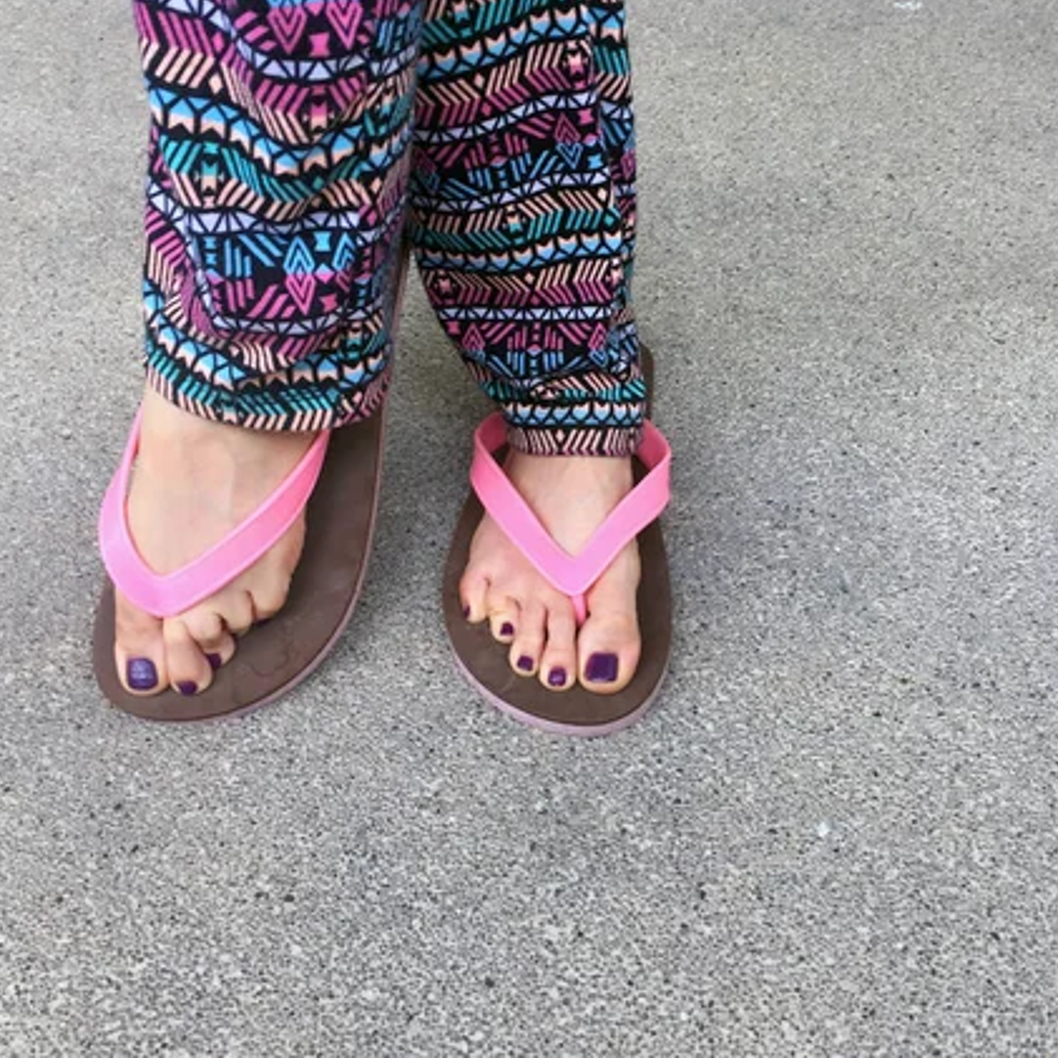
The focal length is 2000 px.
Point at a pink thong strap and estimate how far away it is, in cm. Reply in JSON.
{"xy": [214, 559], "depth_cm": 91.0}
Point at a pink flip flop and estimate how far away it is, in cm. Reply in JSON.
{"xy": [310, 591], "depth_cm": 94.9}
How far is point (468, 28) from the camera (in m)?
0.825
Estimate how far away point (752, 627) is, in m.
0.973
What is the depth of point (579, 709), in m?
0.920
